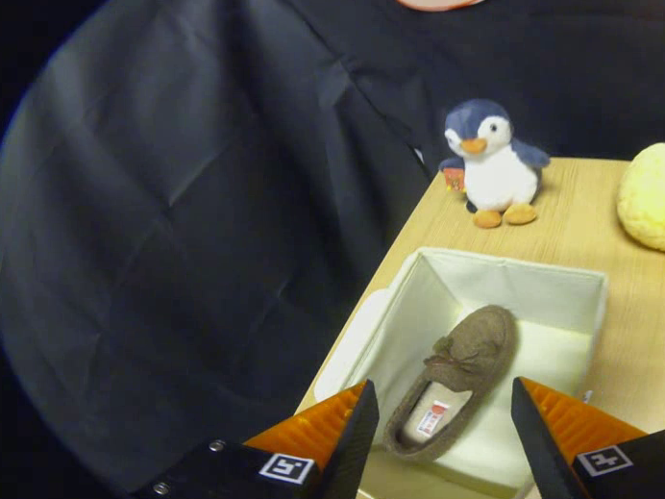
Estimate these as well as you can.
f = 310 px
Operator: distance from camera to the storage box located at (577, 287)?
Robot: 203 mm.
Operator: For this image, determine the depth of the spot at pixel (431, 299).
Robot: 331 mm.
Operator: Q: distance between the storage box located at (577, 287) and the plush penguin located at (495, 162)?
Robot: 285 mm.
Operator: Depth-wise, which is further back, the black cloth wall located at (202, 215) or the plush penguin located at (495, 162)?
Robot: The black cloth wall.
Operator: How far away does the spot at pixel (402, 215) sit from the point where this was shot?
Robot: 1044 mm.
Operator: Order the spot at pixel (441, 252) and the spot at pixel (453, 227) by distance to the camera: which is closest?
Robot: The spot at pixel (441, 252).
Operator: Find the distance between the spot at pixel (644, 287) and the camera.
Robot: 250 mm.
